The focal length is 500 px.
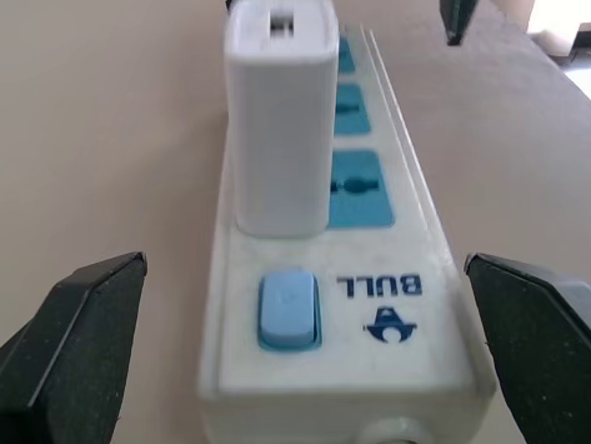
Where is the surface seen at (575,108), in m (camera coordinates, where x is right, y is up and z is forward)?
(0.124, 0.051, 0.228)

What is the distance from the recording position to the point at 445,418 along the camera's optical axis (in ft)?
0.328

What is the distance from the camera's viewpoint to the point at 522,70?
0.253 m

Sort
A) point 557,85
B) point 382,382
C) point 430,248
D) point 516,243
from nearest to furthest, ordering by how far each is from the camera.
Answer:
point 382,382, point 430,248, point 516,243, point 557,85

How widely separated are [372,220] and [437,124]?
0.111 metres

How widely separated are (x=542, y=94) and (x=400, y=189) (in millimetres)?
141

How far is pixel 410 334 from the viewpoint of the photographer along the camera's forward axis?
0.337 ft

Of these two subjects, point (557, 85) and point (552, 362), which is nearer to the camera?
point (552, 362)

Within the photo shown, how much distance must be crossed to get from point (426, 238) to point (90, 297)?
0.266 ft

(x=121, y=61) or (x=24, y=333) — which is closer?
(x=24, y=333)

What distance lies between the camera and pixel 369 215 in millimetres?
129

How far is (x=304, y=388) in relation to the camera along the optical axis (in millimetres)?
94

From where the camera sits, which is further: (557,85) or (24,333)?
(557,85)

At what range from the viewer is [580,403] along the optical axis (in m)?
0.070

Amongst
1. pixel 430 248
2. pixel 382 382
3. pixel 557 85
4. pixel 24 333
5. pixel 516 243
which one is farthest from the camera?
pixel 557 85

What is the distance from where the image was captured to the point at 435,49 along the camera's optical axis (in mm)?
271

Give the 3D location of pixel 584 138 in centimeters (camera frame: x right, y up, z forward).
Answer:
(11.9, 3.5, 21.2)

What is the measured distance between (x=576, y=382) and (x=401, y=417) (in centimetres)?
3.8

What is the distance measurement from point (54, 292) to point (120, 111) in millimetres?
173

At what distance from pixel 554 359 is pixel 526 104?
0.604ft

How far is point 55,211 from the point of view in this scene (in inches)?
7.01

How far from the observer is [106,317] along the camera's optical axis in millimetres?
80

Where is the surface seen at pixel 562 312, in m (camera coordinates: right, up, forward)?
(0.039, -0.013, 0.074)
